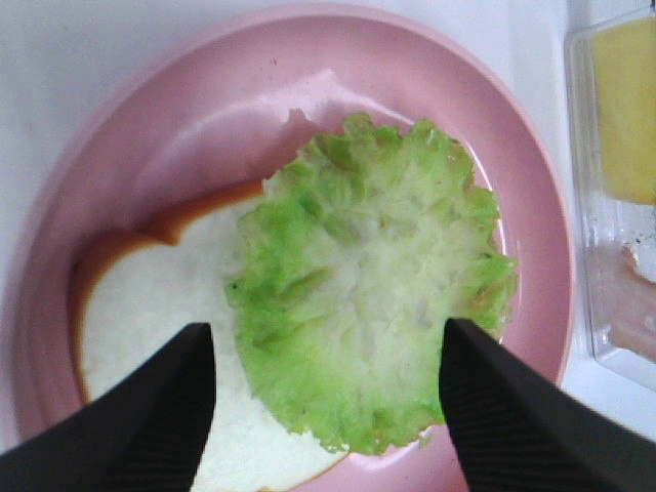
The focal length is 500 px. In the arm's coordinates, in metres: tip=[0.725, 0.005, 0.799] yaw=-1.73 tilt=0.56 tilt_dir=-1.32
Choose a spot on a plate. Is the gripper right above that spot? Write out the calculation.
Plate: at (221, 112)
Going straight down, the gripper lands at: (261, 310)
Gap right in the picture ~ -0.005 m
Gap up in the picture ~ 0.060 m
Picture right, in the arm's axes = (cos(yaw), sin(yaw)) = (cos(-1.73), sin(-1.73)) = (-0.159, -0.987)
Picture up, in the arm's axes = (-sin(yaw), cos(yaw)) = (0.987, -0.159)
Move = gap right * picture right + gap up * picture up = -0.005 * (-0.159, -0.987) + 0.060 * (0.987, -0.159) = (0.060, -0.005) m
Target = tip + move = (0.725, 0.005) + (0.060, -0.005) = (0.785, 0.000) m
Length of the move = sqrt(0.060**2 + (-0.005)**2) = 0.060 m
Lined up (within 0.02 m)? 0.060 >= 0.02, so no
